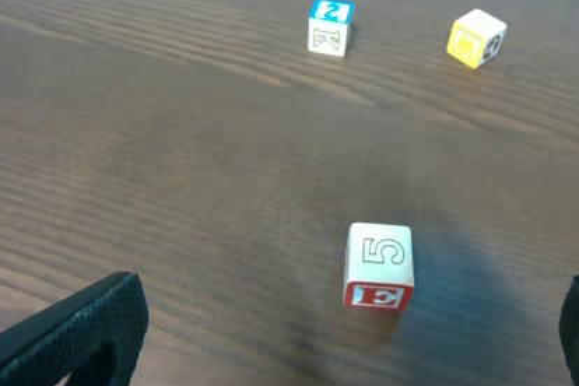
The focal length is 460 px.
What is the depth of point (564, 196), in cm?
28.0
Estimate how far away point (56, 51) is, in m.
0.325
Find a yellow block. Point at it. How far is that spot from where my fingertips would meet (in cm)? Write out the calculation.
Where the fingertips would meet: at (345, 298), depth ≈ 9.5 cm
Yellow block: at (466, 45), depth ≈ 35.0 cm
Ahead = object depth − fingertip depth = 35.0 − 9.5 = 25.5 cm
Right of the fingertips ≈ 9.1 cm
Down from the fingertips ≈ -10.5 cm
Straight-line distance = √(ahead² + right² + down²) = √(25.5² + 9.1² + (-10.5)²) = 29.0 cm
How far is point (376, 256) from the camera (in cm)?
20.6
